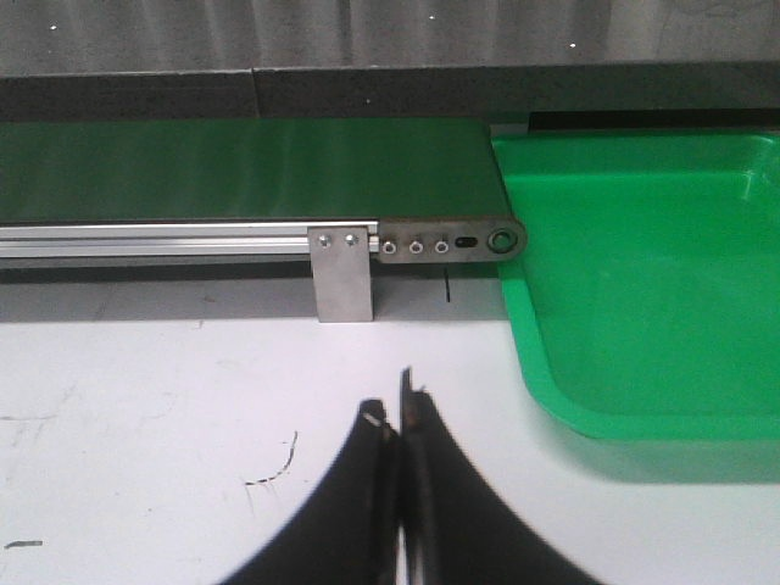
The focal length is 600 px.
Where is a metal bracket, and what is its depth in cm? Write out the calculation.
Pixel: (336, 249)
Opposite edges: (313, 275), (369, 272)
Apparent size = √((369 - 313)² + (275 - 272)²) = 56 px
Actual size ≈ 3.2 cm
Depth = focal length · actual size / apparent size = 600 · 3.2 / 56 = 34.3 cm
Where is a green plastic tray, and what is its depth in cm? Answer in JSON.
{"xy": [642, 287], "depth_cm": 38.4}
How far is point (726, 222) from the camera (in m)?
0.452
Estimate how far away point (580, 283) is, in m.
0.390
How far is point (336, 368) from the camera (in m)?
0.335
